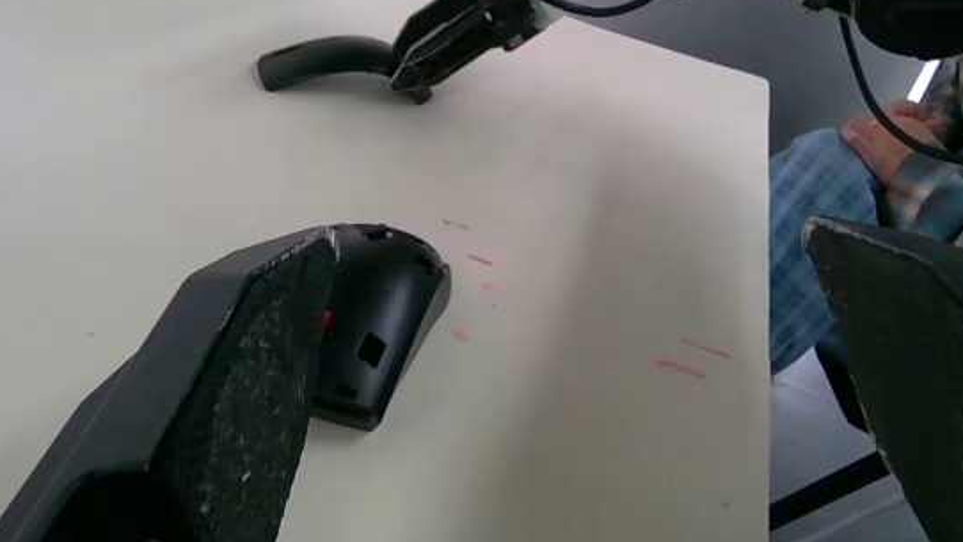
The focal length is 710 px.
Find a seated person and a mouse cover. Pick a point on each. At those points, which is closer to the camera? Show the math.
Seated person: pixel (955, 201), depth ≈ 81.5 cm
Mouse cover: pixel (324, 63), depth ≈ 42.9 cm
Comparison: 42.9 < 81.5
Closer to the camera: mouse cover
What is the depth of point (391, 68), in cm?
44.3
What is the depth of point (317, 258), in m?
0.092
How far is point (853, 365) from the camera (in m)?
0.092
